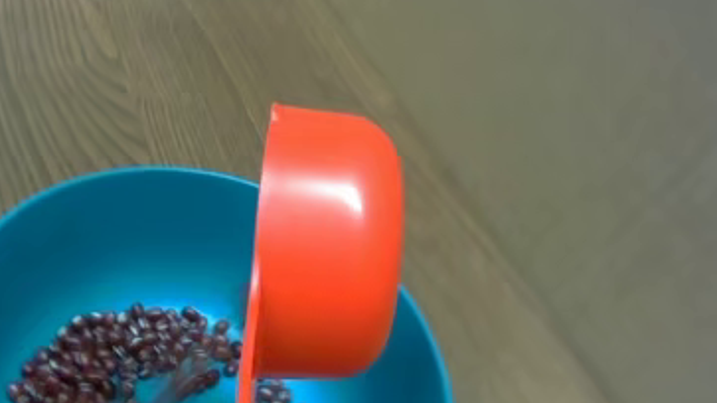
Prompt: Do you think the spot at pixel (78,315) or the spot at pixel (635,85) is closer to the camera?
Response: spot at pixel (78,315)

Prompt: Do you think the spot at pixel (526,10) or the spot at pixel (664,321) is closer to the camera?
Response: spot at pixel (664,321)

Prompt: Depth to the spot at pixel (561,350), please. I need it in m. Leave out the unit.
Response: 0.439

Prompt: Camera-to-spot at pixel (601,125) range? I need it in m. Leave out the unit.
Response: 0.442

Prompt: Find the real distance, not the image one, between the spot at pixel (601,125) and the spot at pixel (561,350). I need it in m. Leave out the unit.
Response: 0.148

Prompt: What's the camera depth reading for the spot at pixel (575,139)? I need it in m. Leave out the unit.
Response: 0.458

